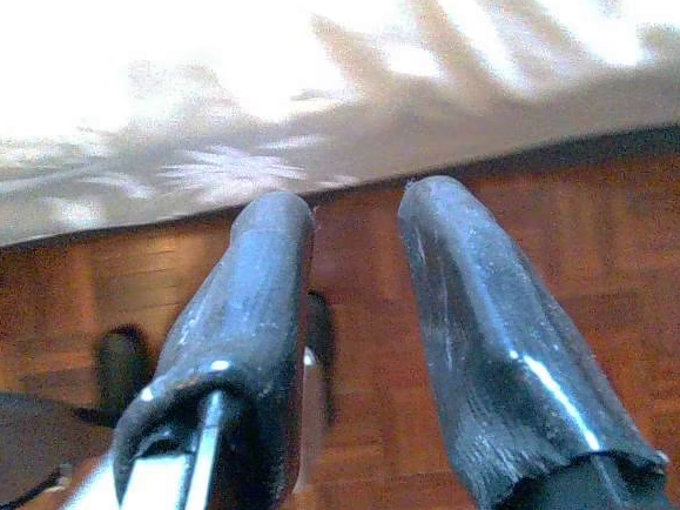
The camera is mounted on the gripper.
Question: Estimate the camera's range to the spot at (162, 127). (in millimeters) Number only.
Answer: 236

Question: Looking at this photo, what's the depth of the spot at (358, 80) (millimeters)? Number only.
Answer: 225

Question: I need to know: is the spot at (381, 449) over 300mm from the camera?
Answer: Yes

